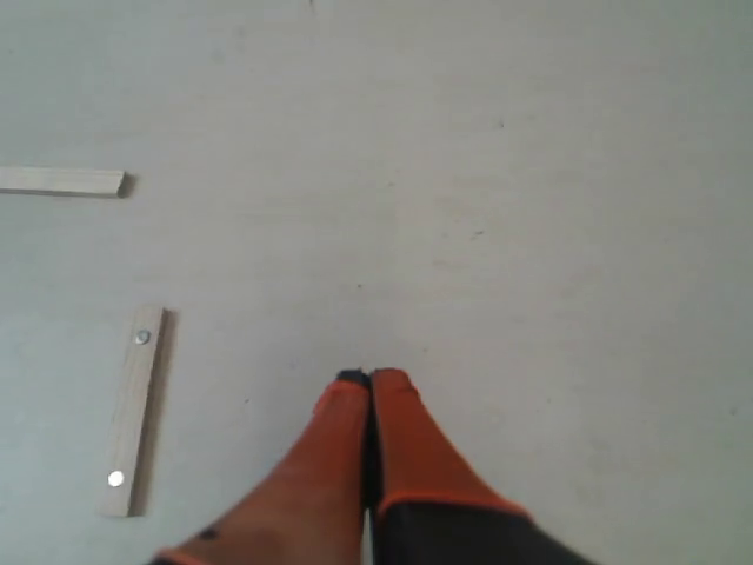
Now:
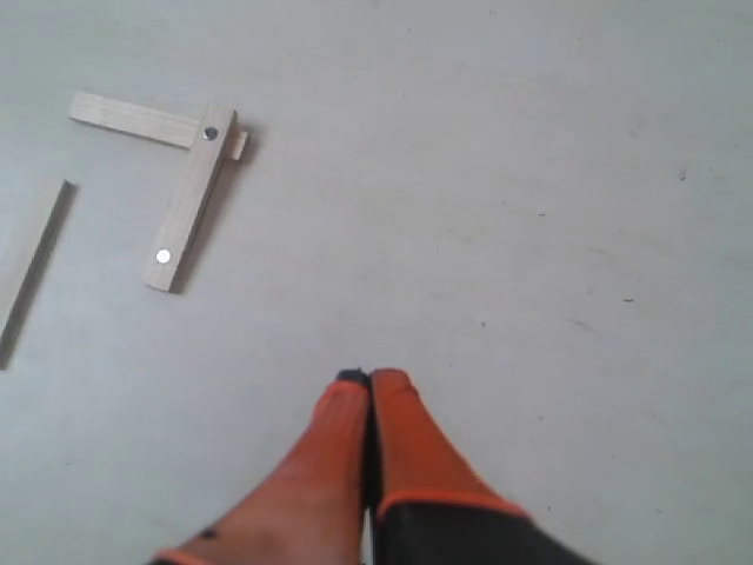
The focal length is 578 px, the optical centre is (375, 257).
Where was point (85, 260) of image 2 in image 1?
out of view
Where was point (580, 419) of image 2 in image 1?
[465, 340]
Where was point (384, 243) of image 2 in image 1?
[264, 238]
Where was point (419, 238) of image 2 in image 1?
[294, 225]
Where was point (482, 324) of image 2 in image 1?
[364, 283]
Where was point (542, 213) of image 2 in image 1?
[397, 176]
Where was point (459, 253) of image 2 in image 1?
[332, 229]
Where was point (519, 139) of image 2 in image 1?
[365, 121]
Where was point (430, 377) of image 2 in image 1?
[325, 341]
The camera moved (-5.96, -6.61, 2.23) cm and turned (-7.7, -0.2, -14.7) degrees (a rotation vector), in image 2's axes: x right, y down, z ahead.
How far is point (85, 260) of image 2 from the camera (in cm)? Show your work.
Match in image 1: out of view, so can't triangulate
Depth ≈ 32.8 cm
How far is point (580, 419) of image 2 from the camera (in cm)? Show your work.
Match in image 1: (465, 340)
Lens distortion: small
Without the rotation = (465, 340) rotated by (7.7, 0.2, 14.7) degrees = (452, 283)
Parallax in y = 283 − 419 = -136 px
Pixels from centre = 283 − 257 = 26 px
Depth = (focal length × move down − pixels from centre × move ahead) ÷ parallax = (578 × (-6.61) − 26 × 2.23) ÷ (-136) = (-3820.58 − 57.98) ÷ (-136) = -3878.56 ÷ (-136) = 28.5 cm
